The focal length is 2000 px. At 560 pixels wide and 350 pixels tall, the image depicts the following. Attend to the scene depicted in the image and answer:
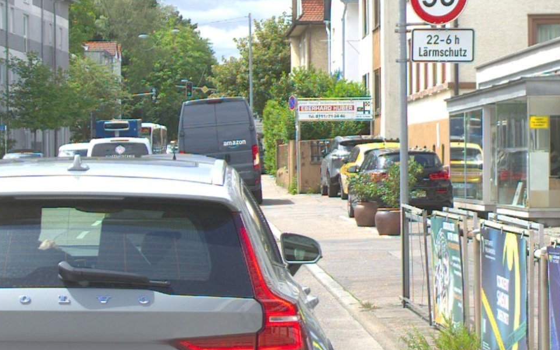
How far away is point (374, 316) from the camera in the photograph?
1822 cm

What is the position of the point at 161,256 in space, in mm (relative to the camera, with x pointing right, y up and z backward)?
(-479, -329, -8103)

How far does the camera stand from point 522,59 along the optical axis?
39.6 metres

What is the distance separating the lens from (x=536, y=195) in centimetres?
3593

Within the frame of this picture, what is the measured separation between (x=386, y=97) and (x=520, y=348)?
172 ft

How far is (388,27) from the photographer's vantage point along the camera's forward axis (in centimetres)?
6807

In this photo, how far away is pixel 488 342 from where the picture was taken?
13836 mm

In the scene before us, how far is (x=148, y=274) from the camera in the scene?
795cm

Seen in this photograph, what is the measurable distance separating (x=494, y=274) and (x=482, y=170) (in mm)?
26901

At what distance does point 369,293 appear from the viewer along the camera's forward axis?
21.0m

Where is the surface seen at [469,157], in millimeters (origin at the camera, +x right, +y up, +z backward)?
(4052, 373, -43060)

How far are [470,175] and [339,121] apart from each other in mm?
22468

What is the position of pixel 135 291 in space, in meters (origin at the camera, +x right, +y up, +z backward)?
(-0.56, -0.45, -7.79)

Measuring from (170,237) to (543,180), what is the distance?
25834 mm

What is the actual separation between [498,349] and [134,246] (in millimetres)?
5961

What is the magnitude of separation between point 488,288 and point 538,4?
34675 millimetres

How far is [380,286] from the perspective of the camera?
2183 centimetres

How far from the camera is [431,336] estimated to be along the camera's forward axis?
634 inches
